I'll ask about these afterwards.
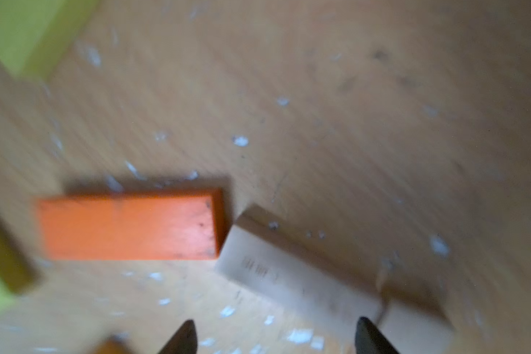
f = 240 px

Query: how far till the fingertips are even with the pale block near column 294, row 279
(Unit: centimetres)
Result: 1.8 cm
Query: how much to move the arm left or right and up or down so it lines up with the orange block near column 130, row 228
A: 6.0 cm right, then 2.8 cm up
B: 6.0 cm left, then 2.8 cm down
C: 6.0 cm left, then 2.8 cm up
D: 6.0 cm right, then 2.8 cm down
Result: C
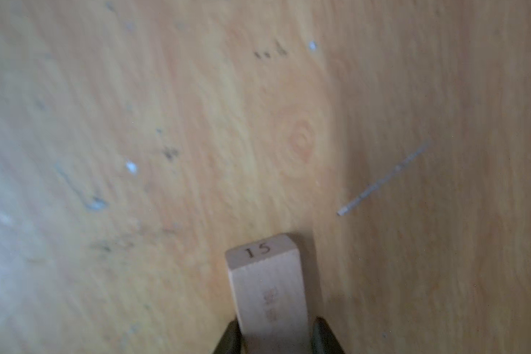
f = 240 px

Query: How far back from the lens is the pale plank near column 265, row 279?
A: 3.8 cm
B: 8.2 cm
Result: B
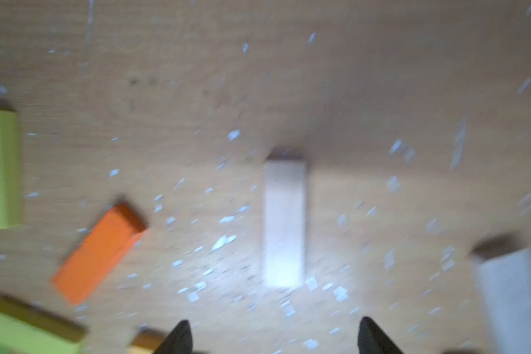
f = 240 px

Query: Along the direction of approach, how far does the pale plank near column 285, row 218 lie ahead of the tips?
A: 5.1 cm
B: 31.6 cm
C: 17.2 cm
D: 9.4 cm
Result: D
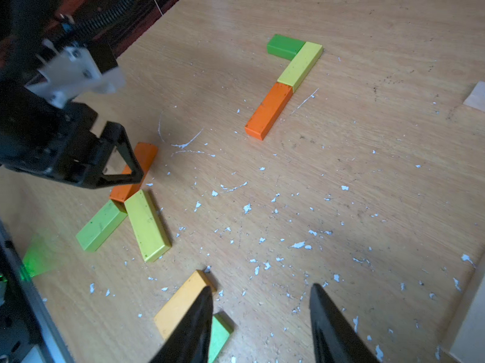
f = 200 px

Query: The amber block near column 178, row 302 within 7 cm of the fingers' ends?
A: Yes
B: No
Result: B
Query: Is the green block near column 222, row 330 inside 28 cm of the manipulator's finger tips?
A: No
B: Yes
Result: B
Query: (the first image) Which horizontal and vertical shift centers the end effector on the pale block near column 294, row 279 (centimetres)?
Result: 1.1 cm right, then 0.8 cm up
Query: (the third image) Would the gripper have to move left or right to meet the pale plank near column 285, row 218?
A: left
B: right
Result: B
